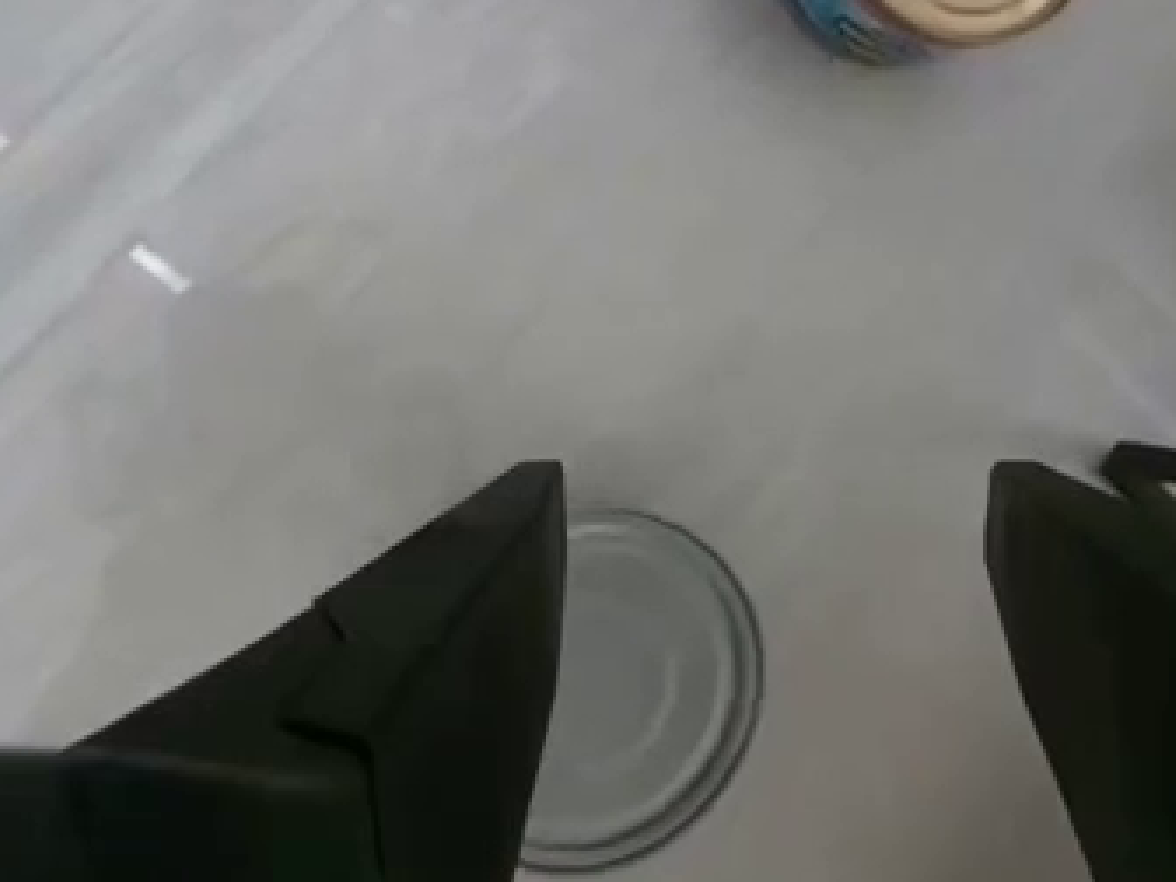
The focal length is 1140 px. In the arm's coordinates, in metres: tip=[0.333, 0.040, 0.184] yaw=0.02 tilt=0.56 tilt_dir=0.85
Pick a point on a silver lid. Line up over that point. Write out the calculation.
Silver lid: pixel (638, 722)
Going straight down, the gripper lands at: (423, 448)
Error right in the picture ≈ 0.046 m
Error up in the picture ≈ -0.065 m
Picture right, in the arm's axes = (cos(yaw), sin(yaw)) = (cos(0.02), sin(0.02)) = (1.000, 0.020)
Picture up, in the arm's axes = (-sin(yaw), cos(yaw)) = (-0.020, 1.000)
Move = error right · picture right + error up · picture up = 0.046 · (1.000, 0.020) + (-0.065) · (-0.020, 1.000) = (0.047, -0.064) m
New position = tip + move = (0.333, 0.040) + (0.047, -0.064) = (0.380, -0.024) m
Length of the move = √(0.047² + (-0.064)²) = 0.079 m
Lined up to begin with (within 0.02 m)? 0.079 ≥ 0.02, so no
